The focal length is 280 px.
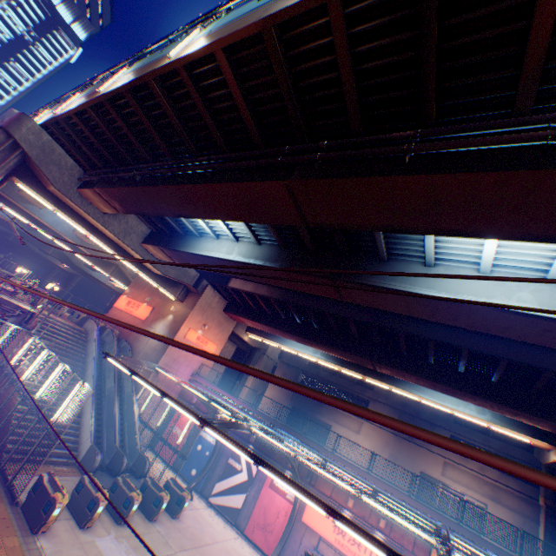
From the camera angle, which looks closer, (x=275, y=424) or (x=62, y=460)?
(x=62, y=460)

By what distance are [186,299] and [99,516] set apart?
57.8ft

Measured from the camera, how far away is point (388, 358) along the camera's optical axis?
66.6 ft

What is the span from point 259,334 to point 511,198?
29077 mm

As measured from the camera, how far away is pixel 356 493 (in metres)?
9.09

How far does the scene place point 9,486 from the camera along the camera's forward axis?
12102 mm

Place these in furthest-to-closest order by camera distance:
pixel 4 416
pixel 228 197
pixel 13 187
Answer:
pixel 13 187
pixel 4 416
pixel 228 197

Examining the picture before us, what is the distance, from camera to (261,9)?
739cm

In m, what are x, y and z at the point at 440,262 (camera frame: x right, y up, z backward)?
(6.33, 0.59, -10.80)

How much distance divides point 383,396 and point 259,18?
136 ft

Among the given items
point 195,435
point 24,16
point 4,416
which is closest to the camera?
point 4,416

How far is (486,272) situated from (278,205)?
25.2ft

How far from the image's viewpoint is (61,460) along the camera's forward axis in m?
15.8

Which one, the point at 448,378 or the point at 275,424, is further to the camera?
the point at 275,424

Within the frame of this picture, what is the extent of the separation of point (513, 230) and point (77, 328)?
28.0 metres

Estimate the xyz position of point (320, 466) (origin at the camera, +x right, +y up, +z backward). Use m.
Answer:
(1.50, -6.68, -9.87)

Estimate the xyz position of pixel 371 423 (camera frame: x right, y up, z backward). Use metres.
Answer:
(12.44, -19.38, -37.03)

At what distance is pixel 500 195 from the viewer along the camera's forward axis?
19.8 ft

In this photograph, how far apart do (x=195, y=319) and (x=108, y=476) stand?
13.1m

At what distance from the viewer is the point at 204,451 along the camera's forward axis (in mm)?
22641

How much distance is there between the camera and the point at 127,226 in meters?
20.8

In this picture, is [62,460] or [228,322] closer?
[62,460]

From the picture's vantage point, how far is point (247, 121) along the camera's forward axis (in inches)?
357
